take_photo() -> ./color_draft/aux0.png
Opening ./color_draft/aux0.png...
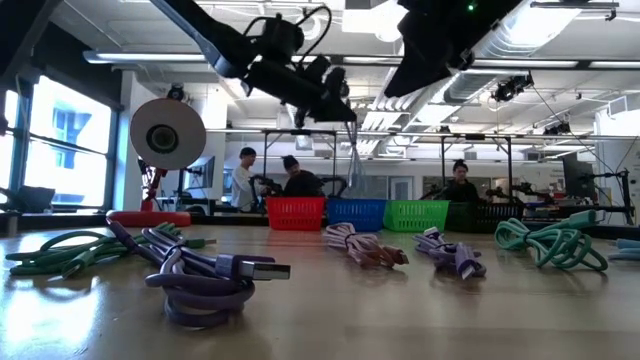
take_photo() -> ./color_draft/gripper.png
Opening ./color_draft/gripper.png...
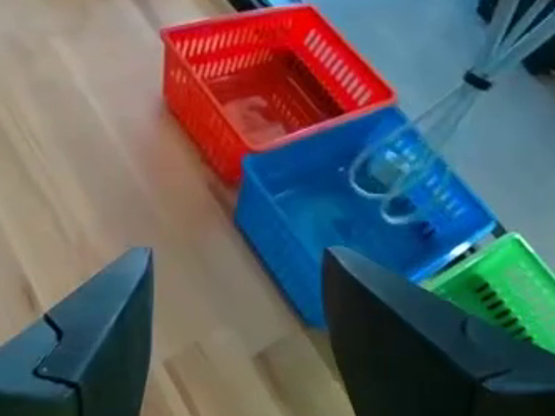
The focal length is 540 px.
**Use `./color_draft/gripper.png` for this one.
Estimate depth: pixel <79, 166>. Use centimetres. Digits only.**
33.7

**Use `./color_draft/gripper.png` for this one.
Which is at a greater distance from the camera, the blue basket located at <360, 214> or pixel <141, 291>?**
blue basket located at <360, 214>

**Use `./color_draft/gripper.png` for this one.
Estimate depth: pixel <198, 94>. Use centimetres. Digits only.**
35.4

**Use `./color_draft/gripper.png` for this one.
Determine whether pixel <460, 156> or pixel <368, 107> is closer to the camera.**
pixel <368, 107>

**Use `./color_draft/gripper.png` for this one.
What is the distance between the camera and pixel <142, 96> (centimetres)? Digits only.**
39.2

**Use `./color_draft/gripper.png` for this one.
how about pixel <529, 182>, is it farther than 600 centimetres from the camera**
no

